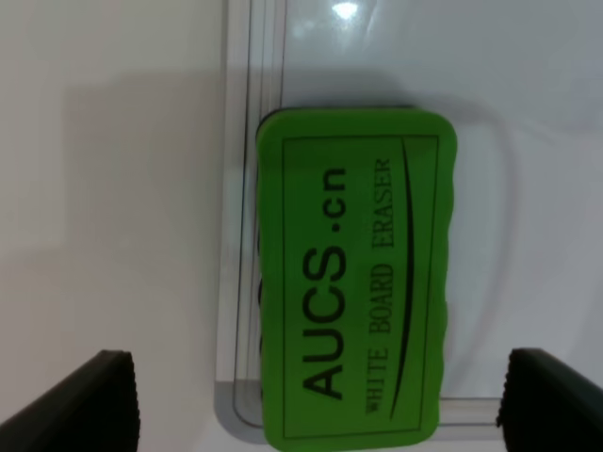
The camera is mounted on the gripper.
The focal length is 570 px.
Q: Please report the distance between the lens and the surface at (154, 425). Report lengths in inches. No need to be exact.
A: about 8 inches
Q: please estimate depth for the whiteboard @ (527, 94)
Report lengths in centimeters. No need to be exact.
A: about 18 centimeters
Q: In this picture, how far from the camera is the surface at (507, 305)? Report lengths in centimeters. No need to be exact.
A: about 20 centimeters
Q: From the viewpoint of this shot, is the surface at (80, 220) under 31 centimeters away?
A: yes
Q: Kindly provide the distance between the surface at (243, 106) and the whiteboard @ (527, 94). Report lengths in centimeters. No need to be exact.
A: about 9 centimeters
